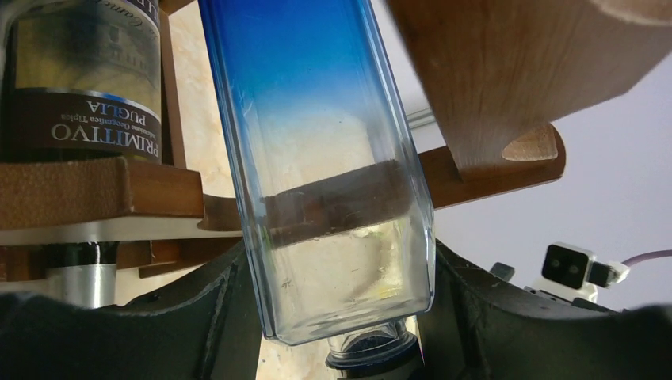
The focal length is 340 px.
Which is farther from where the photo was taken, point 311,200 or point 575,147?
point 575,147

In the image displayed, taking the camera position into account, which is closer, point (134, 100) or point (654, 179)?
point (134, 100)

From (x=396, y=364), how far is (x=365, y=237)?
39mm

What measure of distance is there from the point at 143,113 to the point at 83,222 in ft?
0.41

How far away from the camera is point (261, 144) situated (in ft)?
0.33

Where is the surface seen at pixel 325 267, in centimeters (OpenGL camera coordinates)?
(-0.5, -2.2, -9.7)

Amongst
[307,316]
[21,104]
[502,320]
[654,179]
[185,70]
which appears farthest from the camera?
[654,179]

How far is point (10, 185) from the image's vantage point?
3.03 inches

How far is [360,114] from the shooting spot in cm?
10.2

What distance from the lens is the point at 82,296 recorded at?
0.17m

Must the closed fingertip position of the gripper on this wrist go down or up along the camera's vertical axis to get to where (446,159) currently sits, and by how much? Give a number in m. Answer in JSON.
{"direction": "up", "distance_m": 0.034}

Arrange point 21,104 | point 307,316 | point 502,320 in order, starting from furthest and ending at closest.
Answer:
point 21,104
point 307,316
point 502,320

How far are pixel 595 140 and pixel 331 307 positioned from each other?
2.584 feet

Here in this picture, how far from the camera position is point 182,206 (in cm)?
9.9

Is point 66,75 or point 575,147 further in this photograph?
point 575,147

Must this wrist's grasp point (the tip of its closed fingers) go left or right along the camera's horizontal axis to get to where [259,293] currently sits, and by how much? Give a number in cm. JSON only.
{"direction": "left", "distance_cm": 2.3}

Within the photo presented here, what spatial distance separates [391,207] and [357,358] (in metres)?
0.05

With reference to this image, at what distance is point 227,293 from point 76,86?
0.468 ft

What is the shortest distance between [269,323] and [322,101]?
66 millimetres

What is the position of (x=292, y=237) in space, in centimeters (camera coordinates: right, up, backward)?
(-1.4, -1.4, -9.7)

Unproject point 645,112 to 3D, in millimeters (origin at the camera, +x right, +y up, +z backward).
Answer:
(588, 150, -655)

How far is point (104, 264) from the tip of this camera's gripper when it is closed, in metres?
0.13

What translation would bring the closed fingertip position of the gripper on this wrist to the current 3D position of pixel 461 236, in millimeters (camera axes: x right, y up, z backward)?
(260, -81, -592)

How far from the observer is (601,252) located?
2.093ft

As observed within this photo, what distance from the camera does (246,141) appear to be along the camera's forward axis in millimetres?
100

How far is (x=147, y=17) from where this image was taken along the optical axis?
0.646 feet

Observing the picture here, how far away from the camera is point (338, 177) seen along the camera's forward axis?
0.327 feet
